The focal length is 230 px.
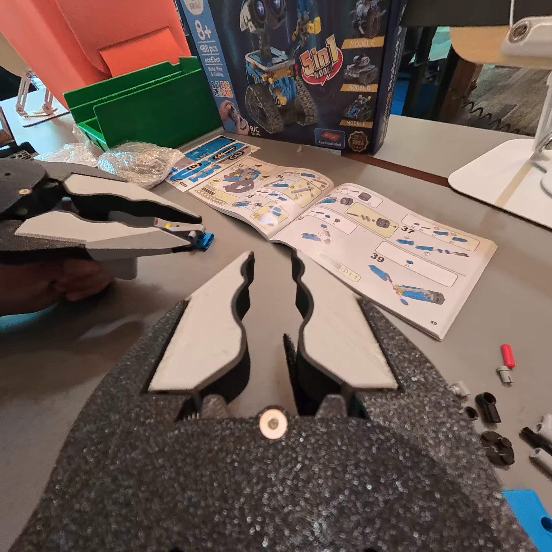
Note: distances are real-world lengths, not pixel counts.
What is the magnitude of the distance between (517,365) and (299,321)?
152mm

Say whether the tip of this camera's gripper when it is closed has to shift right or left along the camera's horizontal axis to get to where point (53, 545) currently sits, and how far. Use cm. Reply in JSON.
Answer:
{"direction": "left", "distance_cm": 3.5}

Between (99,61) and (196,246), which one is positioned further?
(99,61)

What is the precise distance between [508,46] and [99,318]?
16.43 inches

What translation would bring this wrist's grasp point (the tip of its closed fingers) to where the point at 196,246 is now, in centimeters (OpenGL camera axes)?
(-9.3, 2.0, -12.2)

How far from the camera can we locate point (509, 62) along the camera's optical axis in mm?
190

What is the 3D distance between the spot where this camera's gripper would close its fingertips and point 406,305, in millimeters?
123

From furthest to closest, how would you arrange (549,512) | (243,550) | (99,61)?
(99,61)
(549,512)
(243,550)

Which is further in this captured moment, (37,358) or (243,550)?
(37,358)

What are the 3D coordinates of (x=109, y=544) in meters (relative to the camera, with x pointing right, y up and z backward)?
(-0.027, -0.043, -0.037)

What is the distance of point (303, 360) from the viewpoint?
0.236 feet

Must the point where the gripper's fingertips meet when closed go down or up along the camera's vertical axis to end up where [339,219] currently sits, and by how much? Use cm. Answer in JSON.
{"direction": "up", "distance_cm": 4.7}

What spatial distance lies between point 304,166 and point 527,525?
0.391 m

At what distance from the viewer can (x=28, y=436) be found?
170 mm

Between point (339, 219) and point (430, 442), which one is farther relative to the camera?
point (339, 219)

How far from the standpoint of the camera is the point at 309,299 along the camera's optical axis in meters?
0.097

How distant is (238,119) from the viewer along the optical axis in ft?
1.475

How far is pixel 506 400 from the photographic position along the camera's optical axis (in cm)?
14.6

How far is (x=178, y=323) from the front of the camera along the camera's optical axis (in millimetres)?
83

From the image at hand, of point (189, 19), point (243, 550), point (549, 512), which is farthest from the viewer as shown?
point (189, 19)

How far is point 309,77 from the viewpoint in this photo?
32.1cm

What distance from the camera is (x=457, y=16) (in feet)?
0.675

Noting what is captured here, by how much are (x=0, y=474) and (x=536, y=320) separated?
0.397 m

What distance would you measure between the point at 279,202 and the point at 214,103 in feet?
1.182

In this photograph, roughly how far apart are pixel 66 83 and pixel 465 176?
874 mm

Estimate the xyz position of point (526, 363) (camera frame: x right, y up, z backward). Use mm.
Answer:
(171, -59, -158)

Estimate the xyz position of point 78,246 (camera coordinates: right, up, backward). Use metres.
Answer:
(-0.124, 0.019, -0.146)
